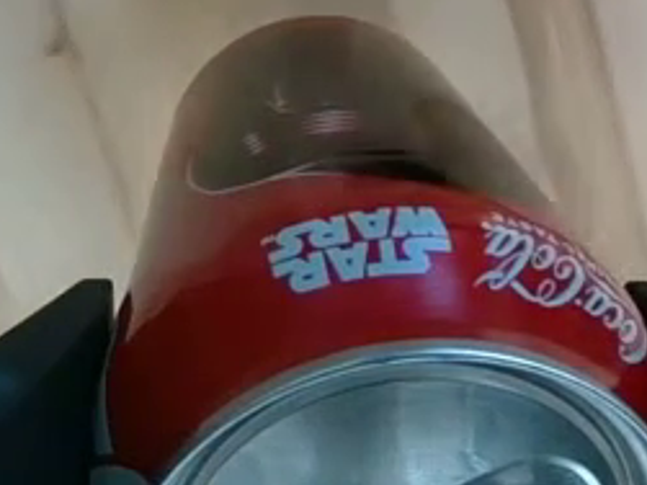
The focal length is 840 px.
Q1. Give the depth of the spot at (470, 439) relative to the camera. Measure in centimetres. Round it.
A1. ~8 cm

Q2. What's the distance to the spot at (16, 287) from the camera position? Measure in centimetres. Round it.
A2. ~25 cm

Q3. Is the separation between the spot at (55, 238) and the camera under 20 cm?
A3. no

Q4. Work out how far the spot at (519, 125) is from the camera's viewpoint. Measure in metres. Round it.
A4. ~0.24 m

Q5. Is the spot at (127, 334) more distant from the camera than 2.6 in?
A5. yes

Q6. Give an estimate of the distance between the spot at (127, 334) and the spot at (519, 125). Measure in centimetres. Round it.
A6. ~18 cm

